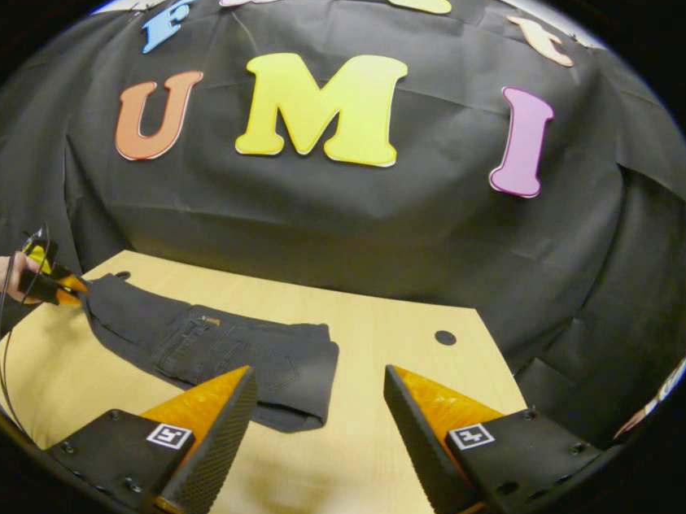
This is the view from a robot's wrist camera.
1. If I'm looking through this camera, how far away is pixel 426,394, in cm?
Maybe 10.5cm.
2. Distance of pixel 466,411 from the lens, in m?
Roughly 0.084m.
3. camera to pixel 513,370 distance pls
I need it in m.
Around 0.746m.
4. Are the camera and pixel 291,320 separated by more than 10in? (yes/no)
yes
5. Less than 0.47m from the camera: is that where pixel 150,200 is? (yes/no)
no
